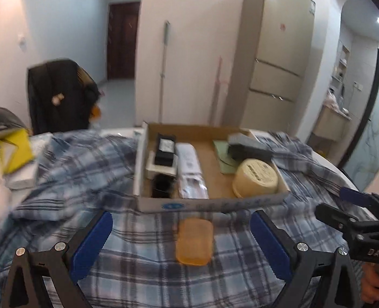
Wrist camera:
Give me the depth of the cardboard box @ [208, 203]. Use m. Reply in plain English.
The cardboard box @ [208, 203] sits 0.210m from the camera.
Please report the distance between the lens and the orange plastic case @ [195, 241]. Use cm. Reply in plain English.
Relative to the camera, the orange plastic case @ [195, 241] sits at a depth of 17.4cm.
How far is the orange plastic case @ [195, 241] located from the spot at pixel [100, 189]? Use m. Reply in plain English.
Going straight from the orange plastic case @ [195, 241] to the spot at pixel [100, 189] covers 0.156m.
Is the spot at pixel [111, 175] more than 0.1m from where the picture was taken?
yep
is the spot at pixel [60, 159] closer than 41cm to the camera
yep
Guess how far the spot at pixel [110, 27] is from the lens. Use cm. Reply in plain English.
The spot at pixel [110, 27] is at a depth of 279.9cm.
